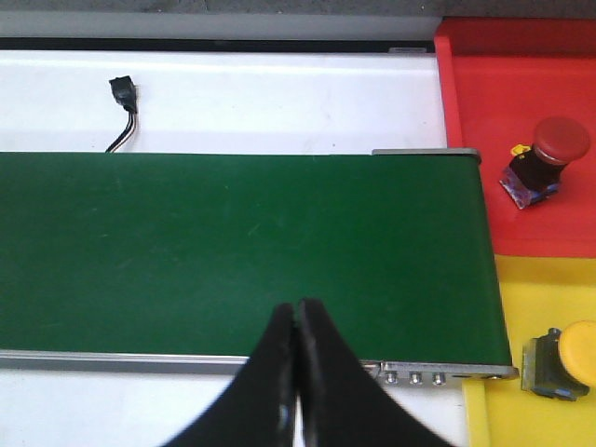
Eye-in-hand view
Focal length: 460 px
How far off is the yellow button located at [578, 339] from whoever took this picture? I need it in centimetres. 26.8
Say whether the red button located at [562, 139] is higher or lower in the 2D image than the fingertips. higher
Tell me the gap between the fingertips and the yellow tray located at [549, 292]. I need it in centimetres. 30.8
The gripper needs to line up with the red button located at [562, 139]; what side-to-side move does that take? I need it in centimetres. right: 18.6
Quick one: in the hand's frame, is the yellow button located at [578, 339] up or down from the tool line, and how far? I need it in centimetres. down: 9.2
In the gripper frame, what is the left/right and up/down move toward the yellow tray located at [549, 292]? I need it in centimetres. right: 19.1, down: 11.1
